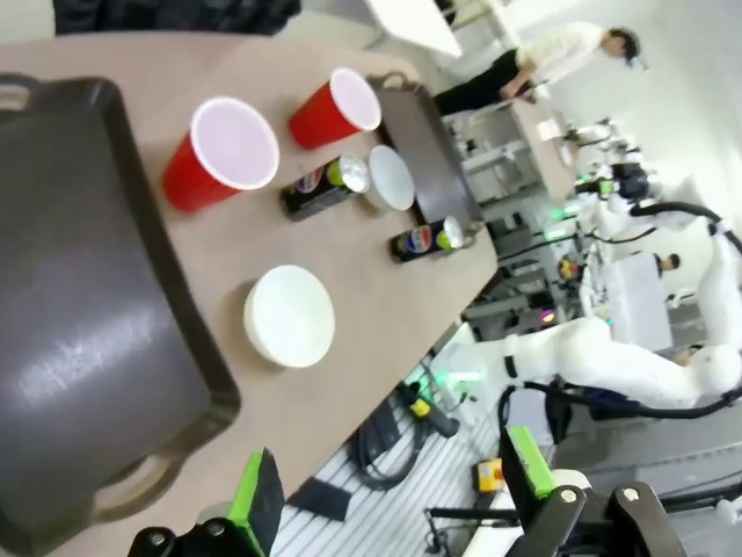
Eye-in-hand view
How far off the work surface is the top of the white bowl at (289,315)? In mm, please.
Its top is 51 mm up.

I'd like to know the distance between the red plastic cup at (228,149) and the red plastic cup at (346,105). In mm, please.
They're about 183 mm apart.

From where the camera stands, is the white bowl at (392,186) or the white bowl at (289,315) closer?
the white bowl at (289,315)

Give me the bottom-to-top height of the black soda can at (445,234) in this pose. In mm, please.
I'd say 115 mm.

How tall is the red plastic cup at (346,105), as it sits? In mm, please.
I'd say 106 mm.

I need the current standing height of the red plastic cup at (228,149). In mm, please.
It's 105 mm tall.

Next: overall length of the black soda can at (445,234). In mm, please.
Roughly 124 mm.

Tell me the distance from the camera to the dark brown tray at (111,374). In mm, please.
Close to 323 mm.

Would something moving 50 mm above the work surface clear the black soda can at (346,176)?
No

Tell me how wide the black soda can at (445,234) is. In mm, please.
I'd say 48 mm.

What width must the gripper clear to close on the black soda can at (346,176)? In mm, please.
I'd put it at 48 mm.

